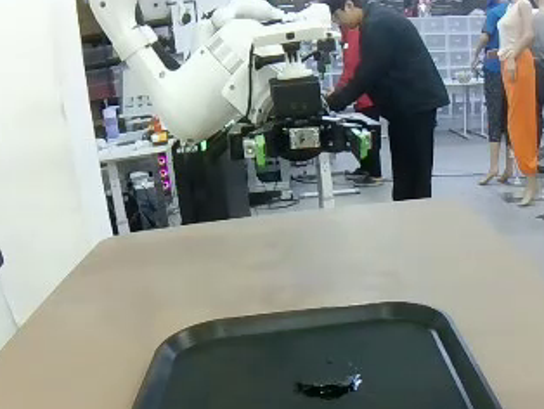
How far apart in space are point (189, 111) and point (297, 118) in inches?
6.74

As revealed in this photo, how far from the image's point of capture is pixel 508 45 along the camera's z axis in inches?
152.89

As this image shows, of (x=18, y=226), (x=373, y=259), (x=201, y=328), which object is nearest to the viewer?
(x=201, y=328)

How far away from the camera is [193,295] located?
69.2cm

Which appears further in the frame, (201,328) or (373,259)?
(373,259)

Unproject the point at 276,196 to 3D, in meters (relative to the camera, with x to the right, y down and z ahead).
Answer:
(0.028, -0.054, 4.163)

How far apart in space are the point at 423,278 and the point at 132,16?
47.8cm

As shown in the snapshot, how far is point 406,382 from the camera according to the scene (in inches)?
17.95

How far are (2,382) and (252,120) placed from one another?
1.239 feet

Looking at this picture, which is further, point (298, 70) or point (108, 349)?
point (298, 70)

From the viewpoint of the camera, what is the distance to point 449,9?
597.6cm

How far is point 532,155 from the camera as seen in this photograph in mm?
3944

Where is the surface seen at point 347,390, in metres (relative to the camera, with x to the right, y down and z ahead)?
(0.057, 0.142, 0.455)

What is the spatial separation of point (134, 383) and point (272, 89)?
33.6 centimetres

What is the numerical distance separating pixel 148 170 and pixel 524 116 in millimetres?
2441

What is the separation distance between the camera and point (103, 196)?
208.6 cm

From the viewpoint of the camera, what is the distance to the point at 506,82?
155.57 inches

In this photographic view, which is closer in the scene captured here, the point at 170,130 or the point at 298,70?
the point at 298,70

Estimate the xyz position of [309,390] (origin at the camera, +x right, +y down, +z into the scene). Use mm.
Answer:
(28, 143, 462)

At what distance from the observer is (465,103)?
6188 mm

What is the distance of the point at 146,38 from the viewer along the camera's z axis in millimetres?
763

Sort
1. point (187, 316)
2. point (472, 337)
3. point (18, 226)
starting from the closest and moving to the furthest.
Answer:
point (472, 337)
point (187, 316)
point (18, 226)

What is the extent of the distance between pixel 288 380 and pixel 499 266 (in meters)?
0.321
